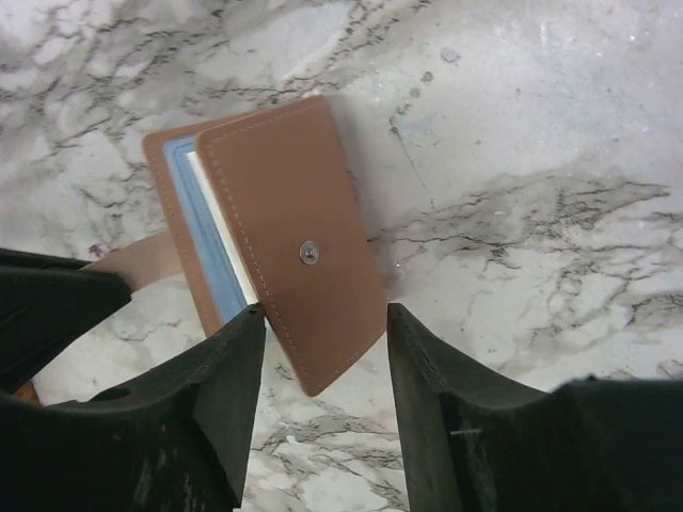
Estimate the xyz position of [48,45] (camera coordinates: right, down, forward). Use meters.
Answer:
(-0.152, -0.110, 0.213)

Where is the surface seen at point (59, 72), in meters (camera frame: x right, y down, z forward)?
(-0.150, -0.098, 0.216)

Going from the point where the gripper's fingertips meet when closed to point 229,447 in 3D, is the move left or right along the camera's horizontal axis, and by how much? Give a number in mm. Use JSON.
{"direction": "left", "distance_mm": 21}

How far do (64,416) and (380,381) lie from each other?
0.201m

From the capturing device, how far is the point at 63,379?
306 millimetres

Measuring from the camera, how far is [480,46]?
0.532ft

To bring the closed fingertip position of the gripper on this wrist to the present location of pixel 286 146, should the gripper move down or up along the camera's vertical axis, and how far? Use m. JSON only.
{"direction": "up", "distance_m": 0.061}

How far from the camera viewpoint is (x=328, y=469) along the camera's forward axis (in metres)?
0.265

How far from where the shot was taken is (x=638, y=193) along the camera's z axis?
165 millimetres

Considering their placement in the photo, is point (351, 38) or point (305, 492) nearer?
point (351, 38)

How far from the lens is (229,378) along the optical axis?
9.7 cm

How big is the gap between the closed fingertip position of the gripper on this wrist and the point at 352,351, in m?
0.030

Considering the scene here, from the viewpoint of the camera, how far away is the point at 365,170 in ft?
0.628

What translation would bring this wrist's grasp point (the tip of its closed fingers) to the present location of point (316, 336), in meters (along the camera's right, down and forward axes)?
(-0.005, 0.010, 0.010)

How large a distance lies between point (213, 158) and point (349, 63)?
0.080 m

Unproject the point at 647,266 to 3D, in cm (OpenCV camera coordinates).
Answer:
(12.7, 0.3, 17.4)

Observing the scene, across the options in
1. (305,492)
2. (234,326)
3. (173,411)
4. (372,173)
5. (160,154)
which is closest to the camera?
(173,411)

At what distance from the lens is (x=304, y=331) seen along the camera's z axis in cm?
15.5

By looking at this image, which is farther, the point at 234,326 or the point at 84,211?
the point at 84,211

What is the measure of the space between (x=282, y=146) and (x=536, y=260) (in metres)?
0.120

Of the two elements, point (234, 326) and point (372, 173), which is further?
point (372, 173)

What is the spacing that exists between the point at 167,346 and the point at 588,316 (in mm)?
238

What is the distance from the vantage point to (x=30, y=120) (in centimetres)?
23.2

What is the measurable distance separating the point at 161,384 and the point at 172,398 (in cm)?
1.1

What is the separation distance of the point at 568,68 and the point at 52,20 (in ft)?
0.791

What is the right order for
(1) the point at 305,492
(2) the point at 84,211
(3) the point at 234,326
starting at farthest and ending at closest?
(1) the point at 305,492, (2) the point at 84,211, (3) the point at 234,326

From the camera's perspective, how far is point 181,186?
6.49 inches
